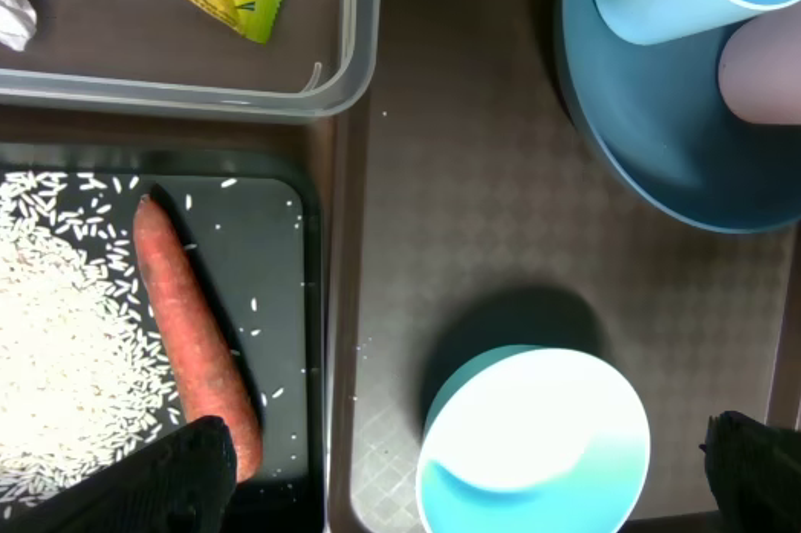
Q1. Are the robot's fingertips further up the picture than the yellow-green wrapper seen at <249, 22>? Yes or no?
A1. no

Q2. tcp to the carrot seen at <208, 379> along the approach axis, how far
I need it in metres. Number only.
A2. 0.101

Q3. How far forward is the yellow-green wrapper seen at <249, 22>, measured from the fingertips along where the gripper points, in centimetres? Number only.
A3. 16.8

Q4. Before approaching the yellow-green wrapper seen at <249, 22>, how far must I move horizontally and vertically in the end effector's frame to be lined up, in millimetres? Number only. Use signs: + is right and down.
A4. -93, -73

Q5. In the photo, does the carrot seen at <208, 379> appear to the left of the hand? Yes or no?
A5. yes

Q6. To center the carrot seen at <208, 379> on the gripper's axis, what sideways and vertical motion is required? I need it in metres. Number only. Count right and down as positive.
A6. -0.112, 0.068

